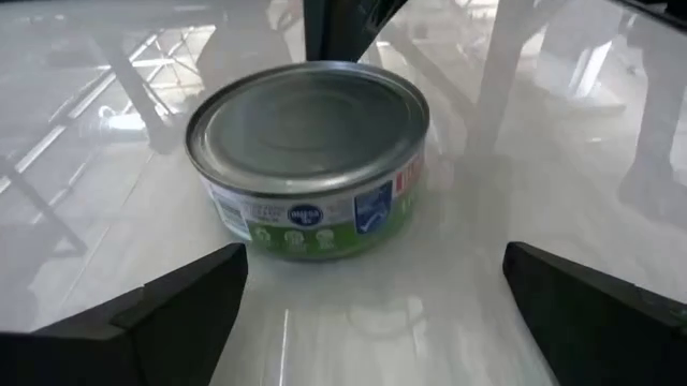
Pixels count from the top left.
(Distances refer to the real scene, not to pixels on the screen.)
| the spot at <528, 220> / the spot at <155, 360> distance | 12.5 cm |
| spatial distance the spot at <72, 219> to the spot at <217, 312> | 10.0 cm |
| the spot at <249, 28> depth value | 30.0 cm |
